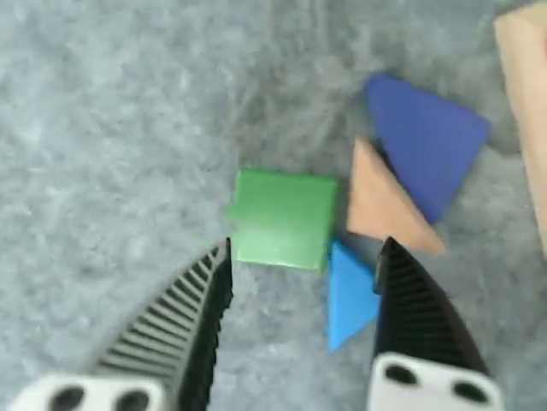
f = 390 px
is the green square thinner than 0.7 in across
No
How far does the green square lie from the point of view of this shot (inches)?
Close to 5.0 in.
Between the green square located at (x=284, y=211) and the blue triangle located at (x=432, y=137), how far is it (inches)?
Best guess: 2.0 in.
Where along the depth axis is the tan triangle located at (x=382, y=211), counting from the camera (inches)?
4.7 in.
